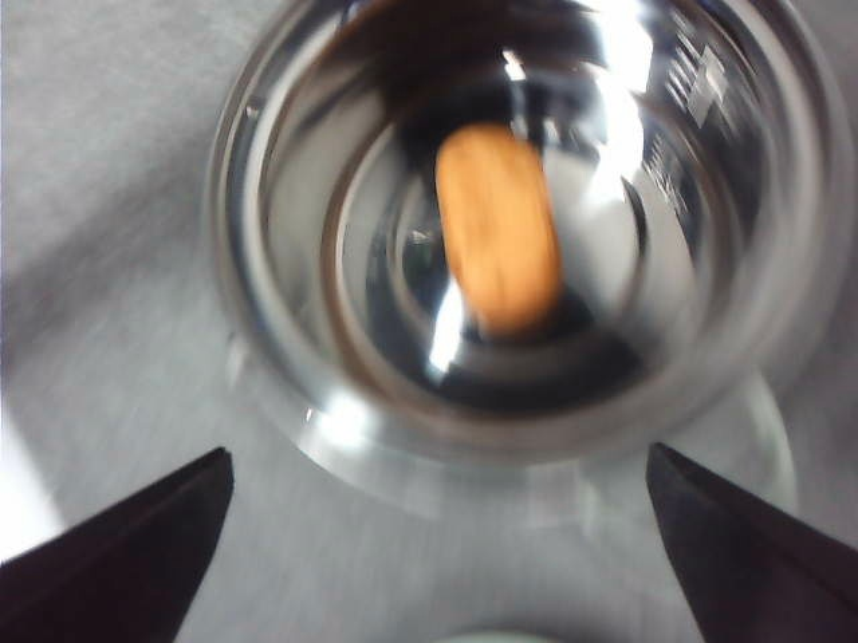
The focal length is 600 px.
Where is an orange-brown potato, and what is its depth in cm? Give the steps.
Location: (502, 251)
Opposite edges: (477, 125), (518, 331)
Size in pixels = sqrt((518 - 477)**2 + (331 - 125)**2) = 210 px
True size ~ 9.9 cm
Depth = focal length * true size / size in pixels = 600 * 9.9 / 210 = 28.3 cm
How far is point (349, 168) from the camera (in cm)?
29.7
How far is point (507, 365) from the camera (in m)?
0.30
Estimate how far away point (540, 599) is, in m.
0.31
